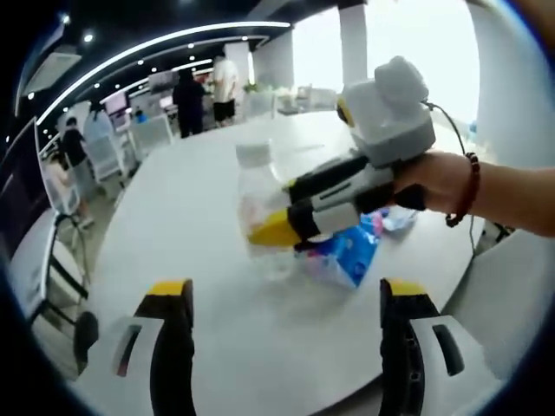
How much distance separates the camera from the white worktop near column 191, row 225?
About 32 cm.
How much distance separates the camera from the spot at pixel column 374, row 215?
About 28 cm.
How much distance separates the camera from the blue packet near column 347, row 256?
About 22 cm.
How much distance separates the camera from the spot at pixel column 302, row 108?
About 250 cm.
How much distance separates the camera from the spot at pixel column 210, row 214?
About 35 cm.
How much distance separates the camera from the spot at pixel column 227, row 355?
About 14 cm.
